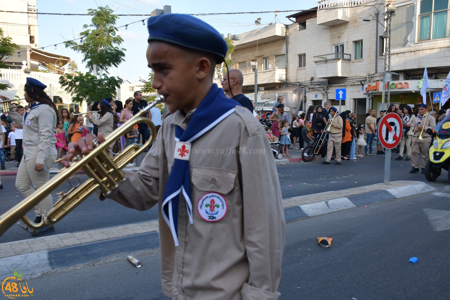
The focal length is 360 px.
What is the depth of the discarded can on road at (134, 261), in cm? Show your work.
Edge pixels: (127, 256), (140, 266)
Real size ≈ 17.9 cm
Size in pixels = sqrt((140 - 127)^2 + (266 - 256)^2) = 16 px
Distance from the camera = focal length * real size / size in pixels = 360 * 17.9 / 16 = 402.7 cm
